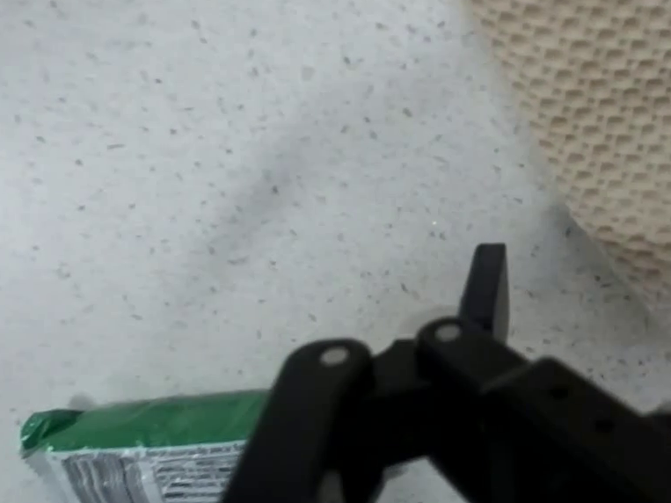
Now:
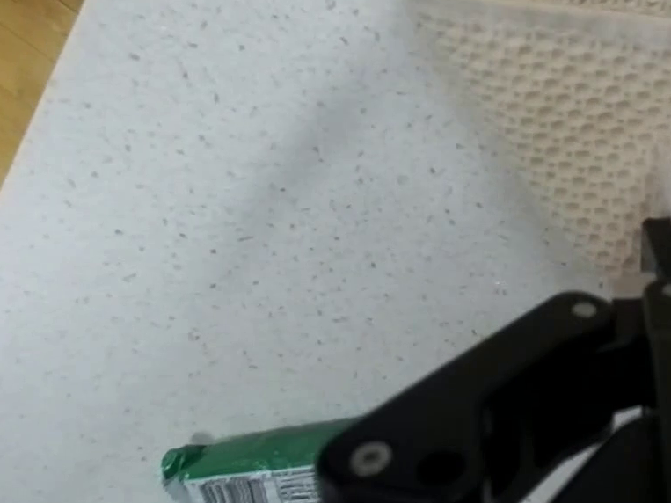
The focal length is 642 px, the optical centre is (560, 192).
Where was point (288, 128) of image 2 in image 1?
out of view
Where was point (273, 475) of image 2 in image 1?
[149, 454]
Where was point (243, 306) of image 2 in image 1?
[119, 237]
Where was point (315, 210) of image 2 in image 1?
[200, 111]
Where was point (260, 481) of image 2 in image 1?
[134, 460]
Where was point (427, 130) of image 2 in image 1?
[340, 1]
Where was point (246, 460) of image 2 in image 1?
[120, 433]
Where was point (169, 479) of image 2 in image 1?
[29, 450]
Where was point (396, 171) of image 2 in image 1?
[300, 59]
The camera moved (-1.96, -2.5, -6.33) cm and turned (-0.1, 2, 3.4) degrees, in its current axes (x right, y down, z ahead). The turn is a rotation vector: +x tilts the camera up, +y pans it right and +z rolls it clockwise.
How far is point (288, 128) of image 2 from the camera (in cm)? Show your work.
Same point in image 1: out of view, so can't triangulate
Depth ≈ 23.8 cm
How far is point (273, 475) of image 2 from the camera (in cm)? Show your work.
Same point in image 1: (149, 454)
Lens distortion: small
Without the rotation = (149, 454) rotated by (0.1, -2, -3.4) degrees = (134, 484)
Parallax in x = 134 - 273 = -139 px
Pixels from centre = 134 - 560 = -426 px
Depth = (focal length * move right - pixels from centre * move ahead) / parallax = (642 * (-1.96) - (-426) * (-6.33)) / (-139) = (-1258.32 - 2696.58) / (-139) = -3954.9 / (-139) = 28.5 cm
